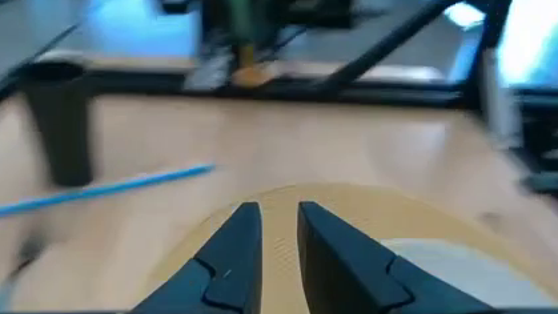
**Question:** Range to the spot at (x=136, y=174)? Tell me briefly.
**Answer:** Its depth is about 49.2 centimetres.

**Question:** Between the spot at (x=105, y=192) and the spot at (x=432, y=281), which is at greater depth? Tell me briefly.
**Answer:** The spot at (x=105, y=192), by depth.

**Question:** I want to know how far the spot at (x=454, y=181) is from the camera. Tell me briefly.
**Answer:** 53.5 centimetres or so.

**Question:** Compute the depth of the spot at (x=31, y=174) in camera coordinates. Tell me briefly.
**Answer:** It's 47.3 centimetres away.

**Question:** How far does the spot at (x=75, y=250) lie from the point of view of this shot? Tell me briefly.
**Answer:** Approximately 38.8 centimetres.

